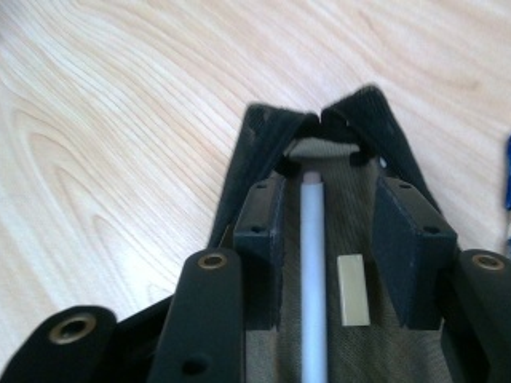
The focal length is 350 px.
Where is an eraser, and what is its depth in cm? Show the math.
Location: (352, 302)
Opposite edges: (348, 256), (356, 324)
Apparent size = sqrt((356 - 348)^2 + (324 - 256)^2) = 68 px
Actual size ≈ 3.1 cm
Depth = focal length * actual size / apparent size = 350 * 3.1 / 68 = 16.0 cm
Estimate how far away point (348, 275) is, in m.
0.17
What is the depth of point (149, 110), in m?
0.24
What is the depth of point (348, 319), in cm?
15.9
